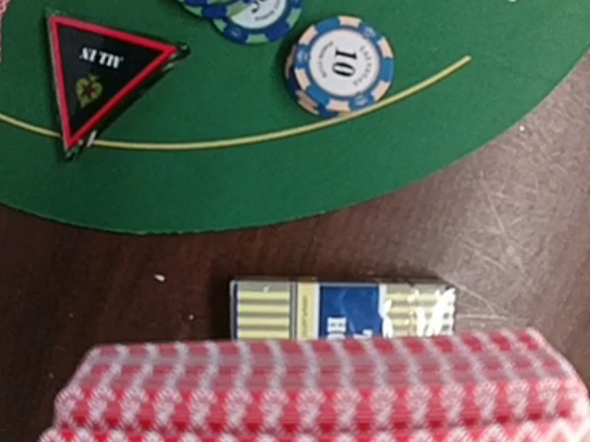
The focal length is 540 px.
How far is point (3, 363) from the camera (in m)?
0.220
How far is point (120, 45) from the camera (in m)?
0.195
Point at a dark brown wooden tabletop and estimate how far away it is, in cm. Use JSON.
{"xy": [496, 240], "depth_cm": 23.3}
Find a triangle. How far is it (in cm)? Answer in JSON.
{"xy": [102, 70], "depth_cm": 19.6}
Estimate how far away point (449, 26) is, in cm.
21.6
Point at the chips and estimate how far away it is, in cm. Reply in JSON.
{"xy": [341, 64], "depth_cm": 20.1}
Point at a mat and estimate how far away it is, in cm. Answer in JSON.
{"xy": [465, 113], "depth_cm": 22.2}
